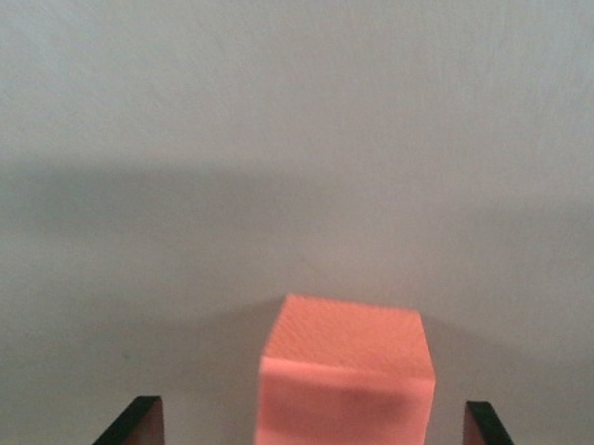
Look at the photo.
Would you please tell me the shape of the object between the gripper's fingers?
A cube-like block

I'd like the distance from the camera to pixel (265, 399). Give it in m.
approx. 0.172 m

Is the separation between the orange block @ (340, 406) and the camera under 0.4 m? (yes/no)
yes

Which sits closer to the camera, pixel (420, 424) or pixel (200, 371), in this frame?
pixel (420, 424)

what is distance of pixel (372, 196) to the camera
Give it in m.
approx. 0.214 m

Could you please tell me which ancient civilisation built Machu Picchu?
The Inca civilisation

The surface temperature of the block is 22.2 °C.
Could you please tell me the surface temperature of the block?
The surface temperature of the block is 22.2 °C.

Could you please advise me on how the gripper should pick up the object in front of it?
Please centre the fingers on two opposite sides of it, then close them gently before lifting.

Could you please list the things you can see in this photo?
I can see an orange-red block on a plain grey surface, with the dark tips of a gripper at the bottom edge.

